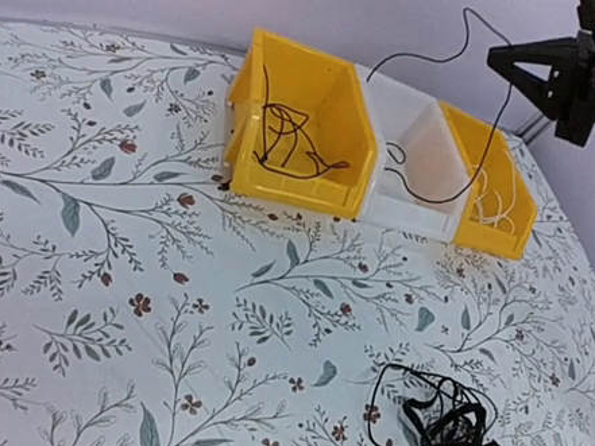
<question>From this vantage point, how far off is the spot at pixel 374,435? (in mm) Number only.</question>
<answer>331</answer>
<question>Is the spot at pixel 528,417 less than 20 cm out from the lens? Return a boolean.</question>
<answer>False</answer>
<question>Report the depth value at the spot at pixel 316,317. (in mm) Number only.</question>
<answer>374</answer>
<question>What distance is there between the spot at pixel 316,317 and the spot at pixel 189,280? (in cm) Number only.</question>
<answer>10.8</answer>
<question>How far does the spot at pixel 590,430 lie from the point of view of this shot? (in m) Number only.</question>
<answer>0.445</answer>
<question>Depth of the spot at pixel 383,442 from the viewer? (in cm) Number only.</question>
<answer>33.1</answer>
